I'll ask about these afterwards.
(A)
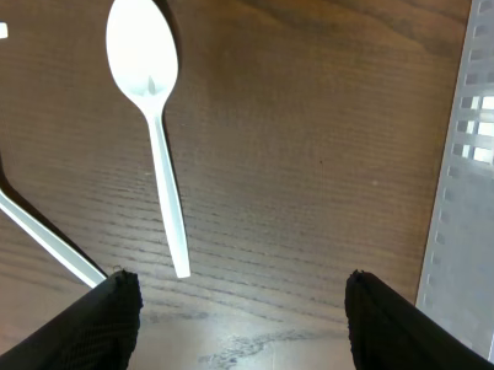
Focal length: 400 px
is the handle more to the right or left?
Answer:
left
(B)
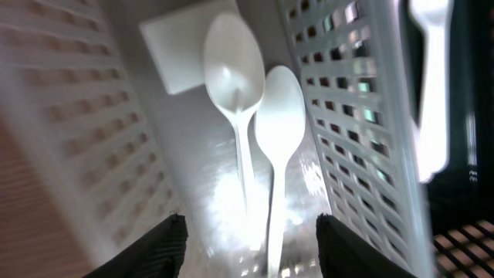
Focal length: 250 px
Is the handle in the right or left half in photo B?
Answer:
right
